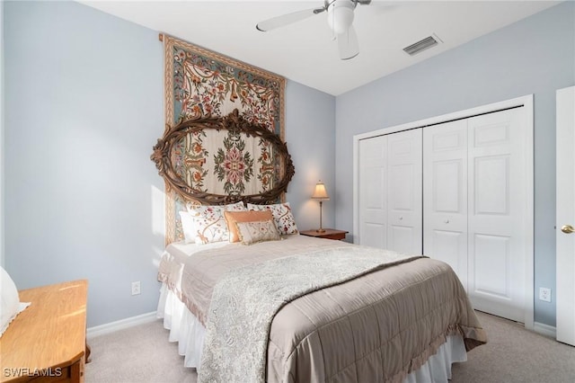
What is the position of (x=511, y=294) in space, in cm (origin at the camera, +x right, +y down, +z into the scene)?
(210, 96, 240)

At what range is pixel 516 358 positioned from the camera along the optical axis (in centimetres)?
184

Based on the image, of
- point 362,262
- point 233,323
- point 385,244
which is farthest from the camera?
point 385,244

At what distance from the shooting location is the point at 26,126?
191cm

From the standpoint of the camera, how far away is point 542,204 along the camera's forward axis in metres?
2.25

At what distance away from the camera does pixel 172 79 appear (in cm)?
256

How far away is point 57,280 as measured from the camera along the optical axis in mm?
2018

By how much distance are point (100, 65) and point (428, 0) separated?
2.80 metres

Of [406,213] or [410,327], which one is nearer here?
[410,327]

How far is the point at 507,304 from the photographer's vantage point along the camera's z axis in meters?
2.43

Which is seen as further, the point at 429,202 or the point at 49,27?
the point at 429,202

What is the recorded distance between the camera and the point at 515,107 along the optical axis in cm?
241

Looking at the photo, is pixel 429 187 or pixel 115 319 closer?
pixel 115 319

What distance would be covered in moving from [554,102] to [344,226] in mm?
2624

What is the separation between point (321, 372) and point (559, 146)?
2.59m

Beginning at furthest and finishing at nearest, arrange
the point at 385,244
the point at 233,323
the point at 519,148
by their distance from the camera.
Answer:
1. the point at 385,244
2. the point at 519,148
3. the point at 233,323

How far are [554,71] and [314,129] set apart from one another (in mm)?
2508

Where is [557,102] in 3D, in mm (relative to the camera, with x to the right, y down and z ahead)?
(2213, -733, 2102)

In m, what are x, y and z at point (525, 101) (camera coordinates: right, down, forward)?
(2.15, -0.82, 2.32)

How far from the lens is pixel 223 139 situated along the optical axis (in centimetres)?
291

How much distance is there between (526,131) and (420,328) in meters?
2.15

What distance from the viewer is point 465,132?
2.72 metres

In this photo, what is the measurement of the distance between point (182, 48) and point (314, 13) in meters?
1.54
